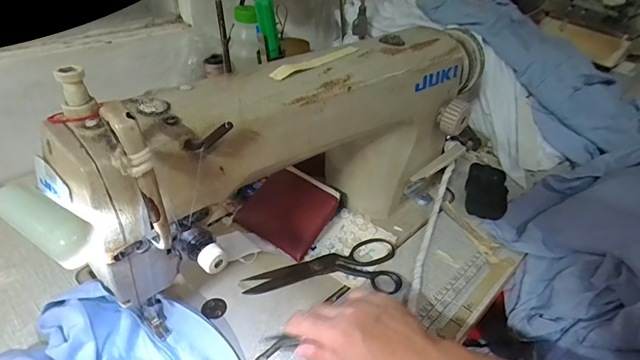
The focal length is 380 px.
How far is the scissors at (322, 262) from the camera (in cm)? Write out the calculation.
Opposite edges: (241, 281), (402, 280)
Real span across the line of sight ≈ 17.7 cm
Span in pixels = √((402 − 241)² + (281 − 280)²) = 161 px
Distance = focal length × real span / span in pixels = 380 × 17.7 / 161 = 41.8 cm
